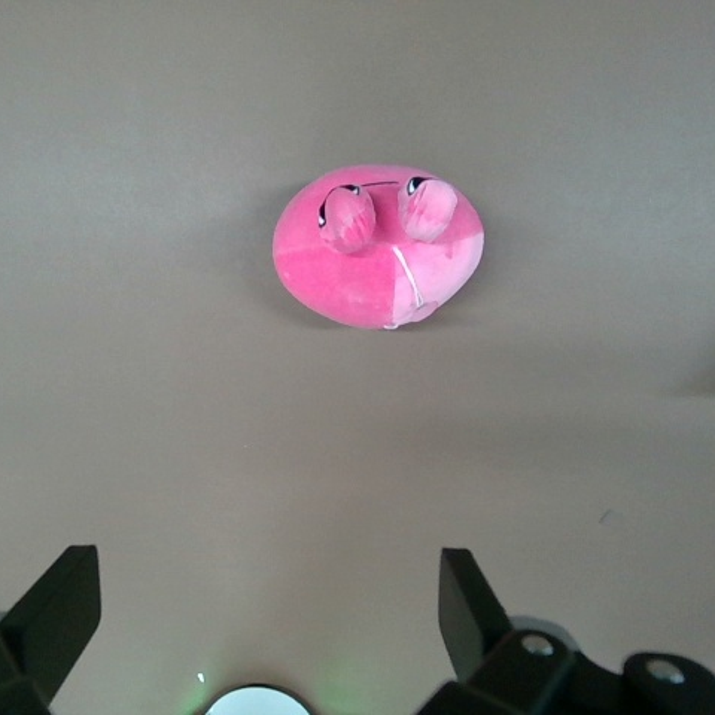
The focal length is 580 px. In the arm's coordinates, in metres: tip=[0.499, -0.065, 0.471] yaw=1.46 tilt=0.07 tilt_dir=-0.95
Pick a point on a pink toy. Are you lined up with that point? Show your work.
Pink toy: pixel (379, 242)
Going straight down, the gripper lands at: (320, 361)
Offset right in the image ≈ 0.054 m
Offset up in the image ≈ 0.117 m
Image right, in the arm's axes = (cos(yaw), sin(yaw)) = (cos(1.46), sin(1.46)) = (0.111, 0.994)
Image up, in the arm's axes = (-sin(yaw), cos(yaw)) = (-0.994, 0.111)
Move = offset right × image right + offset up × image up = 0.054 × (0.111, 0.994) + 0.117 × (-0.994, 0.111) = (-0.110, 0.067) m
Goal = tip + move = (0.499, -0.065) + (-0.110, 0.067) = (0.389, 0.002) m
Length of the move = √((-0.110)² + 0.067²) = 0.129 m
Lined up (within 0.02 m)? 0.129 ≥ 0.02, so no
